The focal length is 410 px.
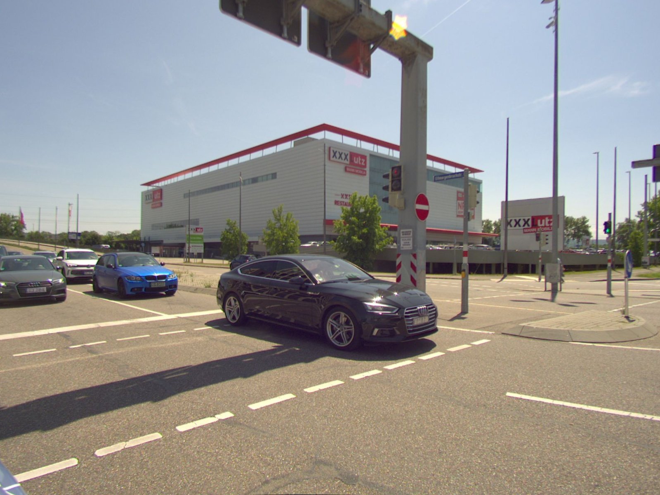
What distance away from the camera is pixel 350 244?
39.6 m

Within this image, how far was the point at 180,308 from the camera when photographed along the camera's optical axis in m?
10.4

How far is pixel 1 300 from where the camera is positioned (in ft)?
36.0

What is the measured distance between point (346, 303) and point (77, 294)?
12474 millimetres

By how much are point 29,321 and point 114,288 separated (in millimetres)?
4418

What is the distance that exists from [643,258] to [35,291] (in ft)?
177

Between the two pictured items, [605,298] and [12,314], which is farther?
[605,298]

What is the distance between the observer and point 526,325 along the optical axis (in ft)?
27.6

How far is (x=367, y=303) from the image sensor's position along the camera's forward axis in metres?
6.02

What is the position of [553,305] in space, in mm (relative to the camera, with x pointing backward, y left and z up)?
(-13339, -6960, -1745)

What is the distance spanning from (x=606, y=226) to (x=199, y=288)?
1736 cm

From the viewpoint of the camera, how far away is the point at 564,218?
33.7 meters

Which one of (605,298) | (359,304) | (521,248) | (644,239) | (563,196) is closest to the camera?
(359,304)

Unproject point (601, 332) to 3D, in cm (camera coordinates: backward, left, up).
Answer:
(-705, -444, -136)

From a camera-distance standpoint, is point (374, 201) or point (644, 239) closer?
point (374, 201)

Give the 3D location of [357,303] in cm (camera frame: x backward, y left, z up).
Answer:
(-607, -40, -80)

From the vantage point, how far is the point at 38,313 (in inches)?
377

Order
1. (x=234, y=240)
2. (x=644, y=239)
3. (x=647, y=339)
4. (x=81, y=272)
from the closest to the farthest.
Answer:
(x=647, y=339) < (x=81, y=272) < (x=644, y=239) < (x=234, y=240)

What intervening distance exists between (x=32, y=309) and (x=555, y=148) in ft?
72.1

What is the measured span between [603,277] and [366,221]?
19659 millimetres

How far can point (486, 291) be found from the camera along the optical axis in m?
18.6

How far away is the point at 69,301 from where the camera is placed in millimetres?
12067

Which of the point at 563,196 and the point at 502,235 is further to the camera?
the point at 502,235
